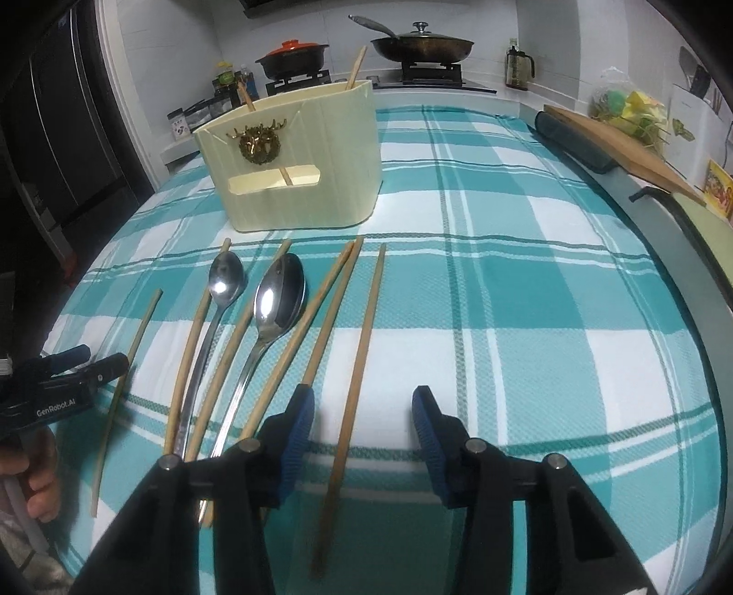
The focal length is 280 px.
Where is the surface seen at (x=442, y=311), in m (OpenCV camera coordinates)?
(0.052, -0.003, 0.178)

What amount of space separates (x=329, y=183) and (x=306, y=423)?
0.609 feet

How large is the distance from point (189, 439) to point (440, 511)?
15.0cm

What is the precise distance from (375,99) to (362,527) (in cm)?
71.6

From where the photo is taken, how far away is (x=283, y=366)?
163mm

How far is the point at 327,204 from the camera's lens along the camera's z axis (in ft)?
0.753

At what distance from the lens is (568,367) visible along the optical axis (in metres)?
0.138

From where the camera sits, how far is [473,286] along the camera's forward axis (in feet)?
0.614

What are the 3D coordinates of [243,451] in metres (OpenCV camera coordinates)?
(-0.036, 0.041, 0.073)

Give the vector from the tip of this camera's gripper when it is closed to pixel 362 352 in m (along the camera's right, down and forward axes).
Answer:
(-0.001, -0.015, 0.038)

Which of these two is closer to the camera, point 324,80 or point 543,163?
point 543,163

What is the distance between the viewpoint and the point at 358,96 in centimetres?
17.3

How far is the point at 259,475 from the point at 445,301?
15.3 centimetres

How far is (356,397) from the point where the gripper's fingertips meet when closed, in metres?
0.023

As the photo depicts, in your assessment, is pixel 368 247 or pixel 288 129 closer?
pixel 288 129

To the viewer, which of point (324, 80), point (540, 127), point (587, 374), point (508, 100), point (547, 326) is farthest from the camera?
point (324, 80)

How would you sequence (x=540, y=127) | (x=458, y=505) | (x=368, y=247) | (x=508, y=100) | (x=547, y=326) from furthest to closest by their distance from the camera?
(x=508, y=100) → (x=540, y=127) → (x=368, y=247) → (x=547, y=326) → (x=458, y=505)

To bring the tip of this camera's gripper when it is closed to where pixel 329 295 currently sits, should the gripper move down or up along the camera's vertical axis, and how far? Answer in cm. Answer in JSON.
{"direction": "up", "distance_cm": 5.2}

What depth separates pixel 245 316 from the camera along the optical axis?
193 millimetres

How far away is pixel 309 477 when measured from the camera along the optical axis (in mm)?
126

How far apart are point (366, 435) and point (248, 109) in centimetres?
35.1

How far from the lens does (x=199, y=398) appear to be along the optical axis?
159 mm

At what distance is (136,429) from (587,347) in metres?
0.324

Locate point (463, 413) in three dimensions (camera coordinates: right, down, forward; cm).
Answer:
(5.4, 5.2, 13.6)

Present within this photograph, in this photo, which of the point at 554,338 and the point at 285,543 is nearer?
the point at 285,543

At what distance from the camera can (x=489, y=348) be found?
6.18 inches

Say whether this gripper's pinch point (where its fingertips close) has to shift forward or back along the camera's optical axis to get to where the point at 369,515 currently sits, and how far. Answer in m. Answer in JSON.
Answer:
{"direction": "back", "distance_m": 0.018}
